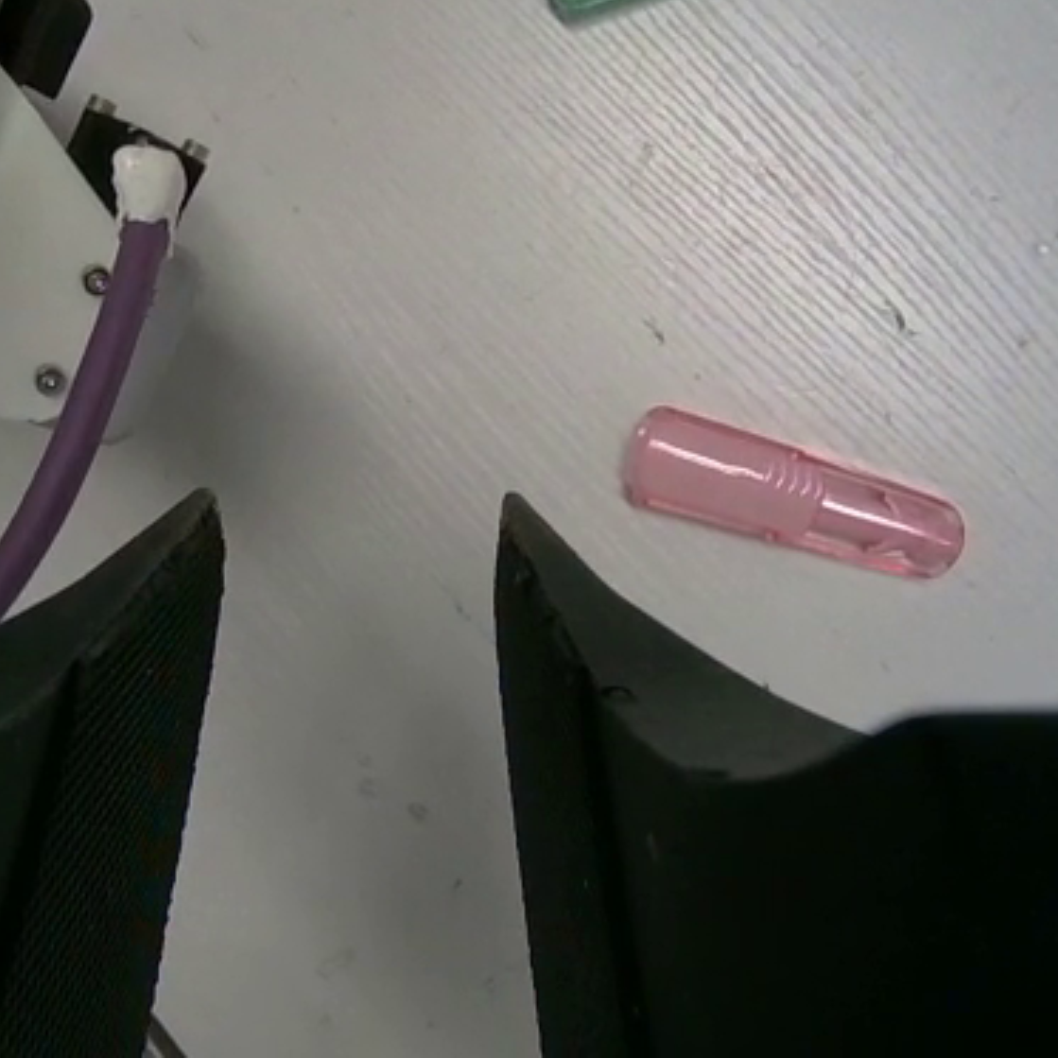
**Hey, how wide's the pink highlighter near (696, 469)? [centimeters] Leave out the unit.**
2.4

